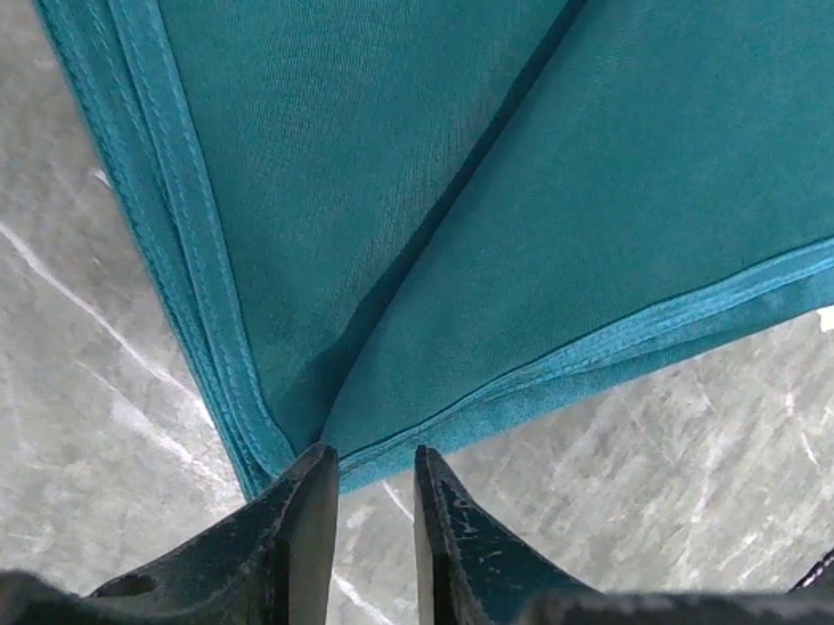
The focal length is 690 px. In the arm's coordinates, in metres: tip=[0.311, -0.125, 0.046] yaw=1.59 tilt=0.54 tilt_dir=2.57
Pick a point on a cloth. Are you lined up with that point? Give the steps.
Cloth: pixel (480, 196)
Going straight down, the gripper lands at: (339, 396)
Error right in the picture ~ 0.037 m
Error up in the picture ~ 0.048 m
Picture right, in the arm's axes = (cos(yaw), sin(yaw)) = (cos(1.59), sin(1.59)) = (-0.019, 1.000)
Picture up, in the arm's axes = (-sin(yaw), cos(yaw)) = (-1.000, -0.019)
Move = error right * picture right + error up * picture up = 0.037 * (-0.019, 1.000) + 0.048 * (-1.000, -0.019) = (-0.049, 0.036) m
Target = tip + move = (0.311, -0.125) + (-0.049, 0.036) = (0.262, -0.089) m
Length of the move = sqrt((-0.049)**2 + 0.036**2) = 0.061 m
Lined up (within 0.02 m)? 0.061 >= 0.02, so no
